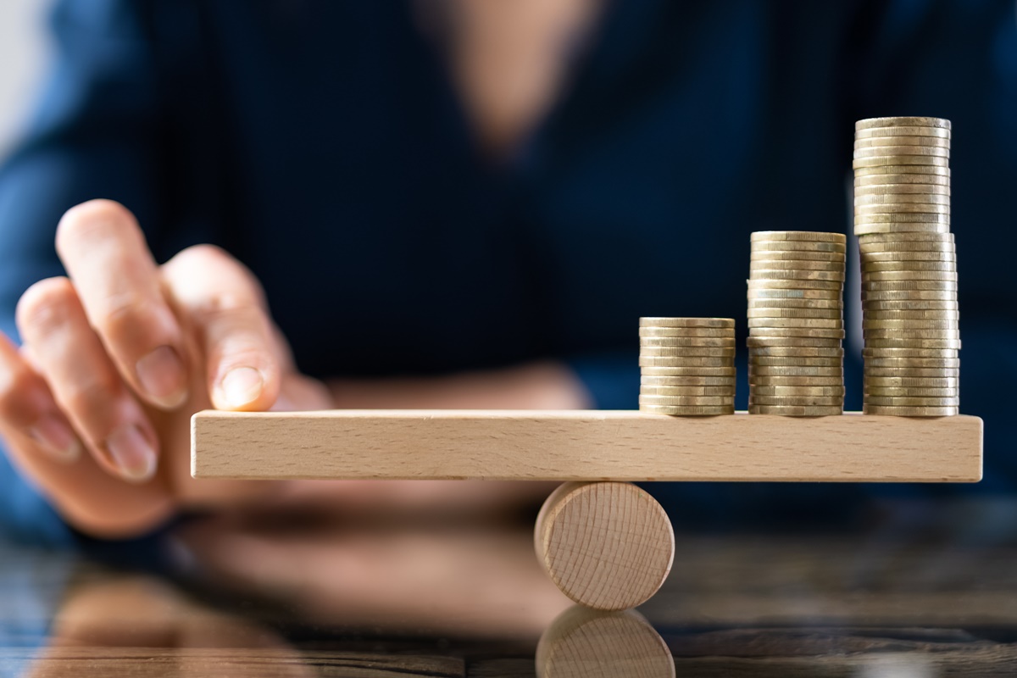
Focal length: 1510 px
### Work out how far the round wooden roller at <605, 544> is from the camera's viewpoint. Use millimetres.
353 millimetres

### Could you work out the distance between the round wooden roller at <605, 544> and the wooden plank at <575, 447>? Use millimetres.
24 millimetres

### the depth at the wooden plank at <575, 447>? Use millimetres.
358 millimetres

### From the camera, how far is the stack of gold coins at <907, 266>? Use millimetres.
361 millimetres

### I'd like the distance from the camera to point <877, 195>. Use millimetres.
364 millimetres

